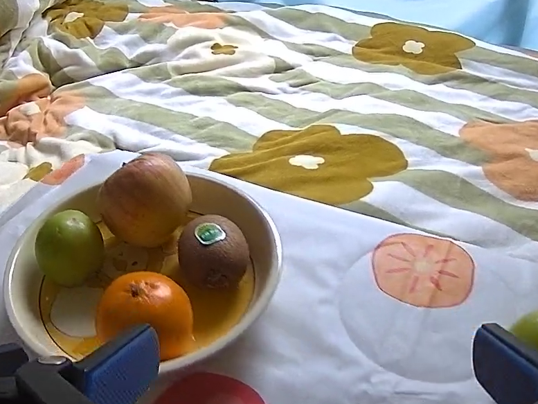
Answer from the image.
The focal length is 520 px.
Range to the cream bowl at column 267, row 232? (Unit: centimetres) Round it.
Roughly 36 centimetres.
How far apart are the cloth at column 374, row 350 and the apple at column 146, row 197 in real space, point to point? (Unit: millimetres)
It's about 184 millimetres.
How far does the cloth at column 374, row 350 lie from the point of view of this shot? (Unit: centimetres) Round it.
33 centimetres or so.
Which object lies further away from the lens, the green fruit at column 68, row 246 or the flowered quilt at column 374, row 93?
The flowered quilt is farther.
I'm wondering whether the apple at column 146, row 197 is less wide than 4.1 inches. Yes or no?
Yes.
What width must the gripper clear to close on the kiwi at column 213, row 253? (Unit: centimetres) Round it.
Probably around 5 centimetres.
